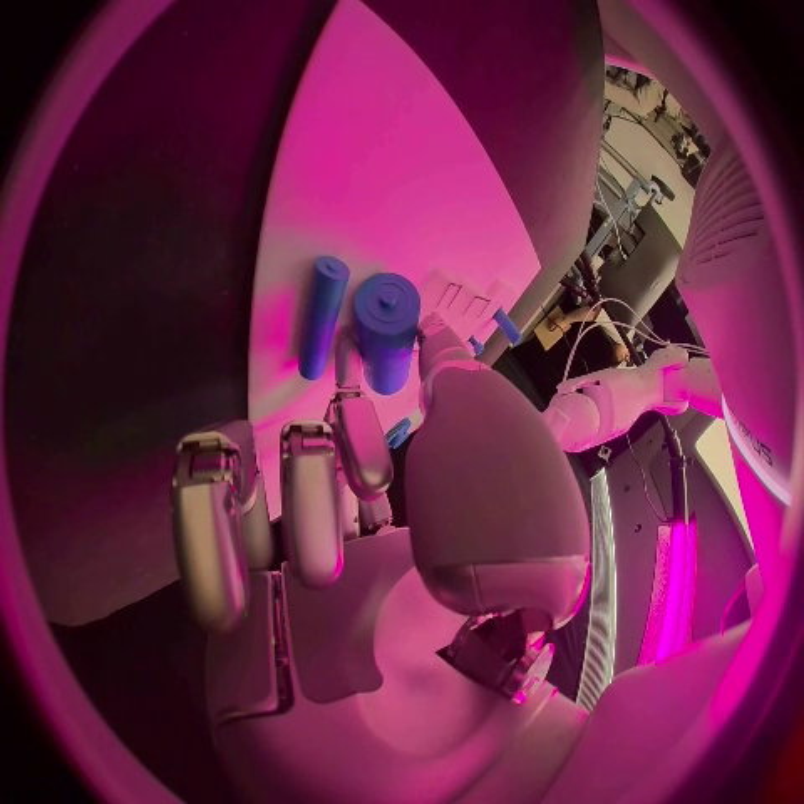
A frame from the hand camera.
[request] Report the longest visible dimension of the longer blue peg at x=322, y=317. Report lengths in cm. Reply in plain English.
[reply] Probably 5.0 centimeters.
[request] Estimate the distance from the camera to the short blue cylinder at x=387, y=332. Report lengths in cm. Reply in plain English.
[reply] About 11.1 centimeters from the camera.
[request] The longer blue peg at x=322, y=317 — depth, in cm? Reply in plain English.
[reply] I'd say 8.8 centimeters.
